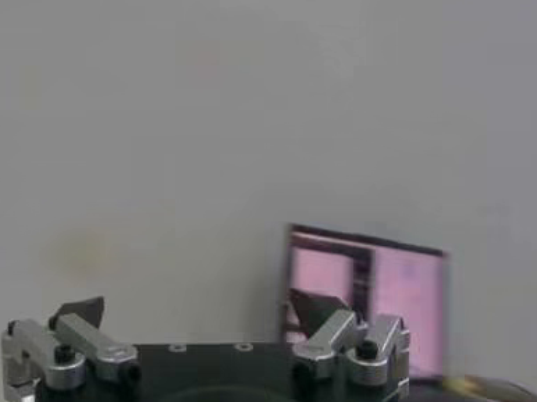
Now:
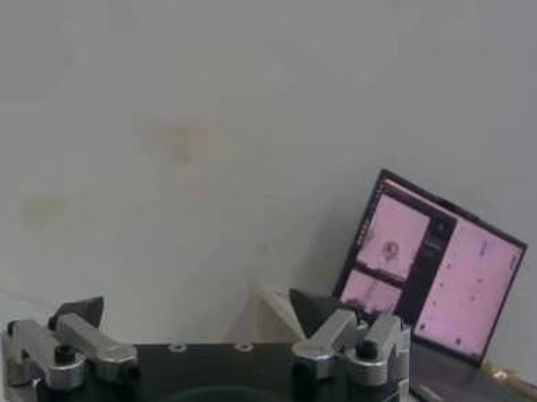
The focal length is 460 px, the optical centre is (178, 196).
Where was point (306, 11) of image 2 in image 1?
[174, 92]
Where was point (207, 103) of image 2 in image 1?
[100, 206]
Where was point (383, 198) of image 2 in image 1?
[299, 252]
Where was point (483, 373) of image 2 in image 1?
[445, 391]
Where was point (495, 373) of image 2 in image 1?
[460, 386]
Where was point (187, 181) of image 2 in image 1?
[100, 290]
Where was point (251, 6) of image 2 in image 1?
[118, 101]
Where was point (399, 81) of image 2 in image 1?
[282, 132]
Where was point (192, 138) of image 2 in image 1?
[94, 245]
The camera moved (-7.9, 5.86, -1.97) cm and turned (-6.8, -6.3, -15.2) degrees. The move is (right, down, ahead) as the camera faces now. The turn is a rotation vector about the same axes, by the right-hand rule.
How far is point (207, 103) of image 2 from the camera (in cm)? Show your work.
Same point in image 1: (100, 206)
Lens distortion: small
Corrected for the turn = (100, 206) rotated by (6.8, 6.3, 15.2) degrees = (158, 138)
Parallax in x = 158 - 207 = -49 px
Pixels from centre = 158 - 178 = -20 px
Depth = (focal length × move right - pixels from centre × move ahead) / parallax = (460 × (-7.9) - (-20) × (-1.97)) / (-49) = (-3634 - 39.4) / (-49) = -3673.4 / (-49) = 75.0 cm
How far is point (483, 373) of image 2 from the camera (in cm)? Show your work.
Same point in image 1: (445, 391)
Lens distortion: small
Corrected for the turn = (445, 391) rotated by (6.8, 6.3, 15.2) degrees = (444, 410)
Parallax in x = 444 - 483 = -39 px
Pixels from centre = 444 - 178 = 266 px
Depth = (focal length × move right - pixels from centre × move ahead) / parallax = (460 × (-7.9) - 266 × (-1.97)) / (-39) = (-3634 - (-524.02)) / (-39) = -3109.98 / (-39) = 79.7 cm
